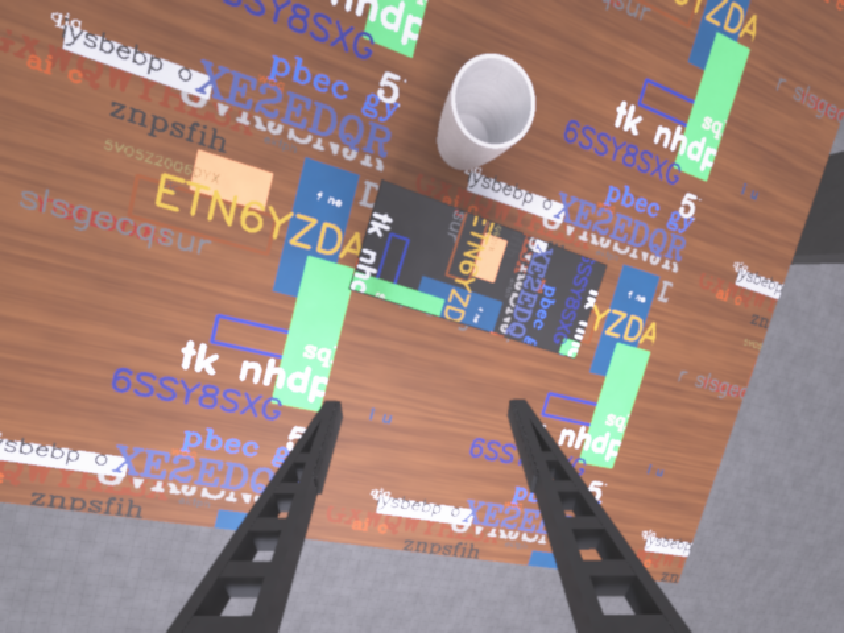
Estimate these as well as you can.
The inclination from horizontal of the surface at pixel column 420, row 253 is 0 degrees.
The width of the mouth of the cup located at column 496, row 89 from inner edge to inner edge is 53 mm.
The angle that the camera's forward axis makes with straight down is 12 degrees.
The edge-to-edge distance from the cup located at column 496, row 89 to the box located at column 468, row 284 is 66 mm.
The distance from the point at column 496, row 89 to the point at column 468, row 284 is 186 mm.
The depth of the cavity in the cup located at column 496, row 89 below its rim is 66 mm.
